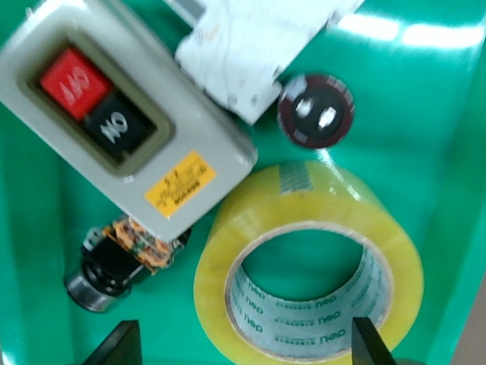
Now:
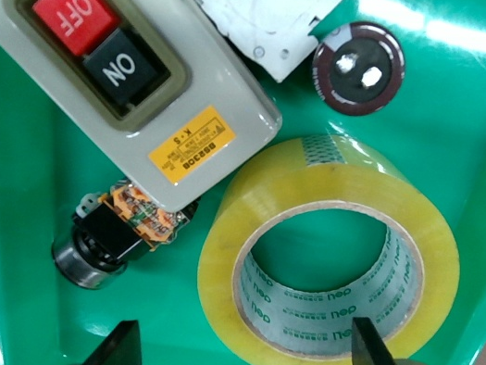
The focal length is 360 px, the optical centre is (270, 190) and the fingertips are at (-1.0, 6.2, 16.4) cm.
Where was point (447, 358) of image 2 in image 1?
[427, 353]
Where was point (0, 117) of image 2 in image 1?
[13, 167]
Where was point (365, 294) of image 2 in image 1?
[348, 300]
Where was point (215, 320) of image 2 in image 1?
[212, 333]
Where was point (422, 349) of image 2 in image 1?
[398, 347]
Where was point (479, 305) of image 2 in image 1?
[449, 303]
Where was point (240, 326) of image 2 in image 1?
[235, 337]
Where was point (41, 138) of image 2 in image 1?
[48, 181]
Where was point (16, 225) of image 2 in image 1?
[31, 260]
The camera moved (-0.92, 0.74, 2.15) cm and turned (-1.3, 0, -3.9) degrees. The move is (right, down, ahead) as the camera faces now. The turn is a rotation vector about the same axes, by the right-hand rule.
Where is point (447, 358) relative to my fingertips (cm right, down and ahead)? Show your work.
Match in image 1: (427, 353)
Lens distortion: small
Without the rotation = (427, 353) rotated by (1.3, 0, 3.9) degrees = (414, 353)
Disparity in x = 414 - 447 = -33 px
Pixels from centre = 414 - 270 = 144 px
Depth = (focal length × move right - pixels from centre × move ahead) / disparity = (360 × (-0.92) - 144 × 2.15) / (-33) = (-331.2 - 309.6) / (-33) = -640.8 / (-33) = 19.4 cm
Right of the camera ≈ 9.7 cm
Down from the camera ≈ 9.2 cm
Offset = (right, down, depth) - fingertips = (9.7, 9.2, 19.4) - (-1.0, 6.2, 16.4) = (10.7, 3.0, 3.0) cm
Between the fingers? no
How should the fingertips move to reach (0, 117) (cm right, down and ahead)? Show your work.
Match in image 1: (13, 167)
Lens distortion: small
Without the rotation = (13, 167) rotated by (1.3, 0, 3.9) degrees = (15, 141)
Disparity in y = 141 - 117 = 24 px
Pixels from centre = 141 - 190 = -49 px
Depth = (focal length × move down - pixels from centre × move ahead) / disparity = (360 × 0.74 - (-49) × 2.15) / 24 = (266.4 - (-105.35)) / 24 = 371.75 / 24 = 15.5 cm
Right of the camera ≈ -11.8 cm
Down from the camera ≈ -3.2 cm
Offset = (right, down, depth) - fingertips = (-11.8, -3.2, 15.5) - (-1.0, 6.2, 16.4) = (-10.8, -9.4, -0.9) cm
Between the fingers? no
